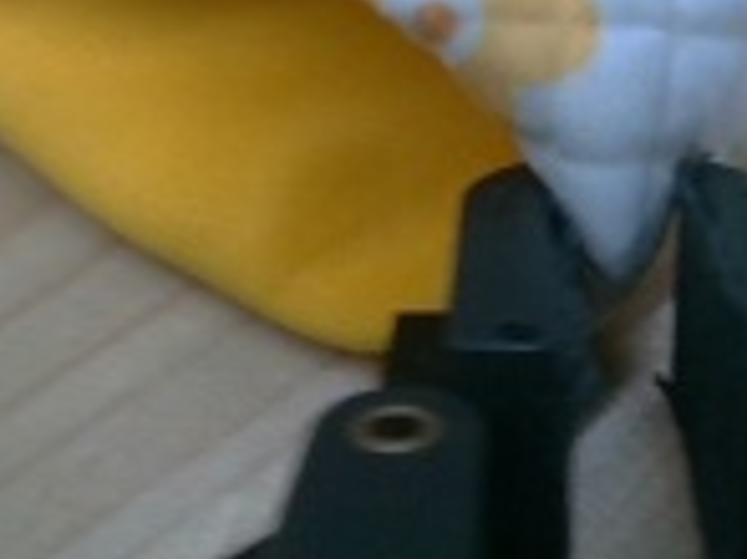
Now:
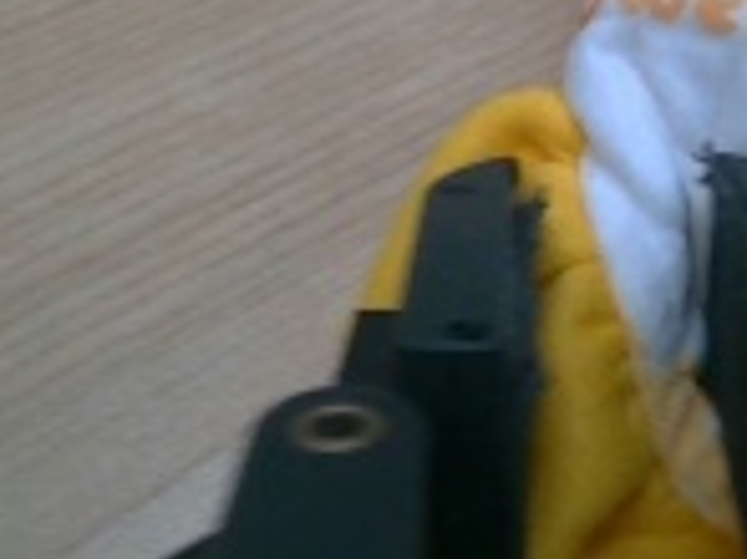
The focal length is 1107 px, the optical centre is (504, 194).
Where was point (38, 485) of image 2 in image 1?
out of view
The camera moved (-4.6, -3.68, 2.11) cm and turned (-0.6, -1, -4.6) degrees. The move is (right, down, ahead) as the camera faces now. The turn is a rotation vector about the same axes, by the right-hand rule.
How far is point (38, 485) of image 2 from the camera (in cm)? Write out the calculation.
In image 1: out of view, so can't triangulate
Estimated depth ≈ 10.5 cm
